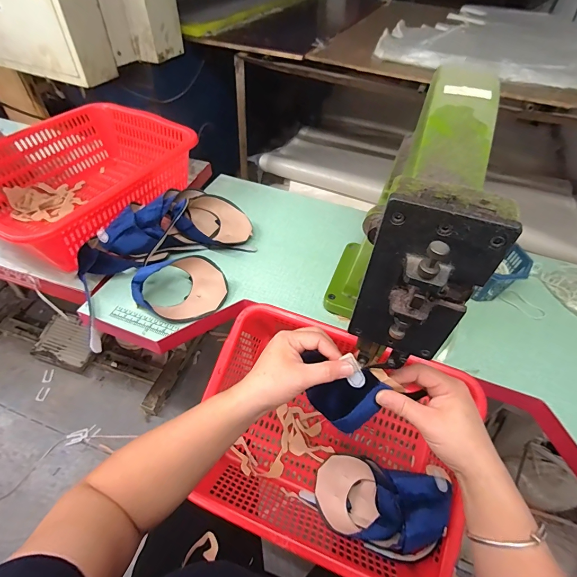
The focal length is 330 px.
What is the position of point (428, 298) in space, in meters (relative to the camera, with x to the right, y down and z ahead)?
(0.103, 0.007, 0.245)

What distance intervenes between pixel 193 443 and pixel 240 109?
4.235ft

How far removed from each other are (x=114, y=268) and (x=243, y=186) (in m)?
0.37

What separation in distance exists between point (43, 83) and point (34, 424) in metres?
1.28

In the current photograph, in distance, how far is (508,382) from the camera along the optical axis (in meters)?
0.53

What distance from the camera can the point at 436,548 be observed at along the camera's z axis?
48.3 cm

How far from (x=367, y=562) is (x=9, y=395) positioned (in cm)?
131.4

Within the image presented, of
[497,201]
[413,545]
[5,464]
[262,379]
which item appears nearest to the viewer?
[497,201]

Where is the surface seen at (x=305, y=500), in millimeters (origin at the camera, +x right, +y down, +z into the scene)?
(30, 368, 586)

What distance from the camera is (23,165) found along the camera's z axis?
712 mm

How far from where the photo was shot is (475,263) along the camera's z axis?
0.21 metres

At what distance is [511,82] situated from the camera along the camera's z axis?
1034 mm

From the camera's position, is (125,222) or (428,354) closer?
(428,354)

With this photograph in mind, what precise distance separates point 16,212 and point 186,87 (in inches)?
36.07

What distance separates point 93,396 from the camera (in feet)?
3.96

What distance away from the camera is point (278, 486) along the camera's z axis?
600 millimetres

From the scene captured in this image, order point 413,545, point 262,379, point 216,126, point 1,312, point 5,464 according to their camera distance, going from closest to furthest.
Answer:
point 262,379 < point 413,545 < point 5,464 < point 1,312 < point 216,126

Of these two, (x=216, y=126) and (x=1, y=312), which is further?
(x=216, y=126)

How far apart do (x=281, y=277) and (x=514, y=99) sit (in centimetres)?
96.3

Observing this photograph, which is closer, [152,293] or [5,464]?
[152,293]

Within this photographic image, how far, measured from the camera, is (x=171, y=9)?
109.9cm

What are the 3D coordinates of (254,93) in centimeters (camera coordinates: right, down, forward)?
(-20.8, -117.5, 198.2)

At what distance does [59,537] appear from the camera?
0.927 ft
